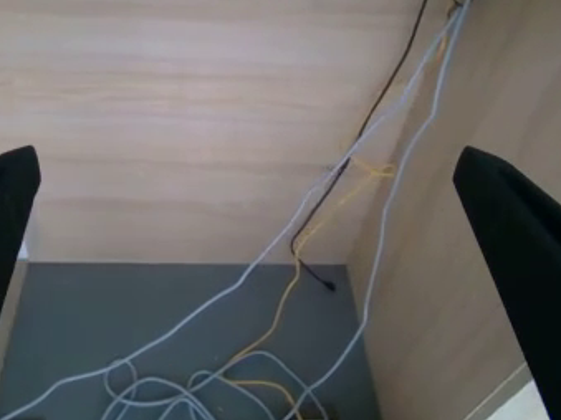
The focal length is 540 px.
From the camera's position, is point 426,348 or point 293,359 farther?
point 293,359

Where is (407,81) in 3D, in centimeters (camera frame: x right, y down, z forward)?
(20.6, -20.9, 93.5)

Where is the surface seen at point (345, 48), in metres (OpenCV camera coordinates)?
(0.101, -0.252, 0.886)

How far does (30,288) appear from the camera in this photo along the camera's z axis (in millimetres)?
1154

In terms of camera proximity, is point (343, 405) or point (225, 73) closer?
point (225, 73)

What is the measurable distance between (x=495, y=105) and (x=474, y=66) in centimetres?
7.6

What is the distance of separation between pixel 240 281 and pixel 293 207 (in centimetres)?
22.0

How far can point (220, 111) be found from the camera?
94.7cm

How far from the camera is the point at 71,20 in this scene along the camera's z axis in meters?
0.781

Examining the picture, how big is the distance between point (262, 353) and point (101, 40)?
0.689 metres

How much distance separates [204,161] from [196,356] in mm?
403

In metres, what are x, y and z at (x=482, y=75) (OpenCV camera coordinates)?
(0.276, -0.186, 0.800)

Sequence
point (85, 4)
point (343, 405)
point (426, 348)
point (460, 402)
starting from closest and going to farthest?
point (85, 4) < point (460, 402) < point (426, 348) < point (343, 405)

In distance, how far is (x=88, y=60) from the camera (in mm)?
833

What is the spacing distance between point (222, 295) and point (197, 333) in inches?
4.03

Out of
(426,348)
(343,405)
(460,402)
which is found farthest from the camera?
(343,405)

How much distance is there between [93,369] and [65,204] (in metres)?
0.332

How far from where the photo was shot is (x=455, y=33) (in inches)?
33.38

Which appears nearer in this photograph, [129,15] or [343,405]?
[129,15]

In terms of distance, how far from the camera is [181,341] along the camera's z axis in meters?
1.146

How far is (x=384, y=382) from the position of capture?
1118mm

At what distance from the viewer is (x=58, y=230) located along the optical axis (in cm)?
112.2

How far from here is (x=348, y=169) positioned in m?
1.079
